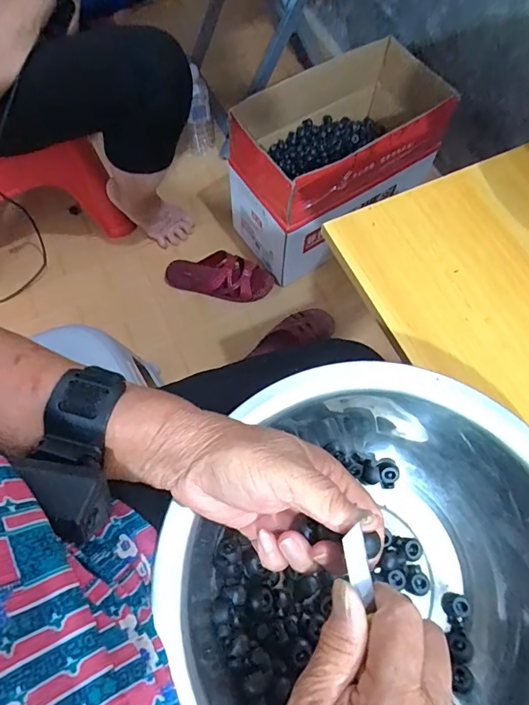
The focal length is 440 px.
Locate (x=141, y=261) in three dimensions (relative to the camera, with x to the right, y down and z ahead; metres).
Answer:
(-0.278, -0.208, 0.997)

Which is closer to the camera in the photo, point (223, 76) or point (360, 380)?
point (360, 380)

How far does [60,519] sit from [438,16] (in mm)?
1180

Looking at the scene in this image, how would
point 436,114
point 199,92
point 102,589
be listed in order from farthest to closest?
point 199,92
point 436,114
point 102,589

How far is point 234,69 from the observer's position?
1.447 metres

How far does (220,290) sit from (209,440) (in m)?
0.734

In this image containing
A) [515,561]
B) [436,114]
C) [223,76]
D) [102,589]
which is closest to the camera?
[102,589]

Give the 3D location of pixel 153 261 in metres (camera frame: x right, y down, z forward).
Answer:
(-0.252, -0.207, 1.001)

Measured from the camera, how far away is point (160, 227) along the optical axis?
3.277ft

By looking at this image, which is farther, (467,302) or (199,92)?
(199,92)

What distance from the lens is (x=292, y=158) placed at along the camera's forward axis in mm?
887

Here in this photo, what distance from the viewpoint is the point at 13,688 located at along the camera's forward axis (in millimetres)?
147

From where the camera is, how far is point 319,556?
248 millimetres

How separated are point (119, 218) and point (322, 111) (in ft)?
1.642

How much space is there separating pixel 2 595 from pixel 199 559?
0.167 m

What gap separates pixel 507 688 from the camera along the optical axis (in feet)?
0.975

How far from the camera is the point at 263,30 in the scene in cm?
133.9

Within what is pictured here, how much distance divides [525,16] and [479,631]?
0.942 metres

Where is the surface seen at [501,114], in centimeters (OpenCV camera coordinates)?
(47.2, -47.4, 87.4)

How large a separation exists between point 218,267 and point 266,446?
77.2 cm

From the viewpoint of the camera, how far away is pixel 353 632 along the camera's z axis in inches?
8.41

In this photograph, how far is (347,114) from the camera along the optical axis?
95.7 cm

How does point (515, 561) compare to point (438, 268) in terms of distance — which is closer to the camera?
point (515, 561)
